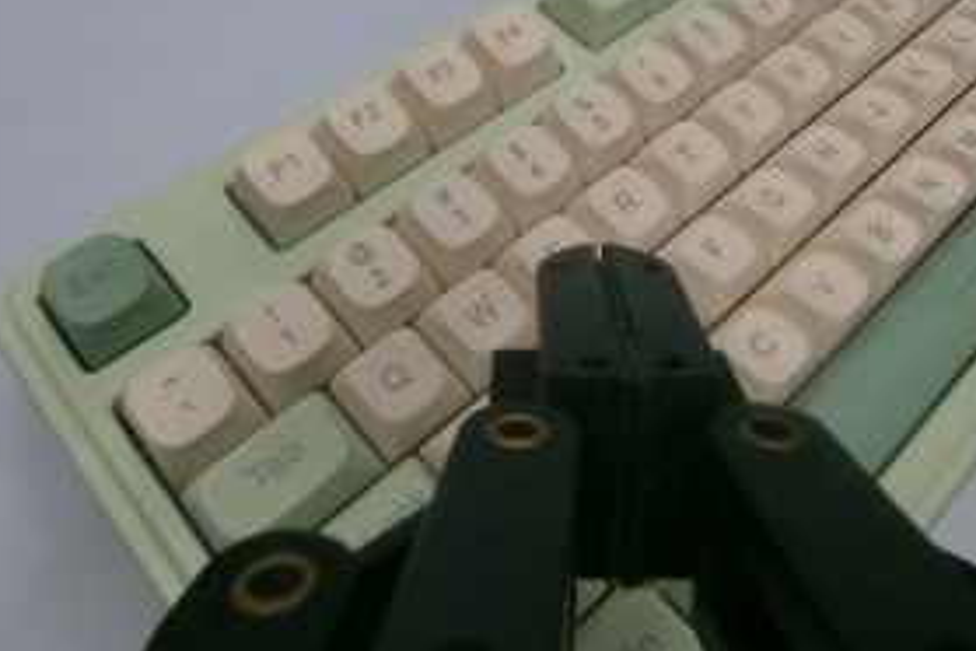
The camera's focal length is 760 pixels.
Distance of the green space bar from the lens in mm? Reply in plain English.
From where the picture was taken, the green space bar is about 133 millimeters away.
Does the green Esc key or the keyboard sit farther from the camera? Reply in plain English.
Checking the green Esc key against the keyboard, the farther from the camera turns out to be the keyboard.
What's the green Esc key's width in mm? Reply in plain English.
The green Esc key is approximately 18 millimeters in width.
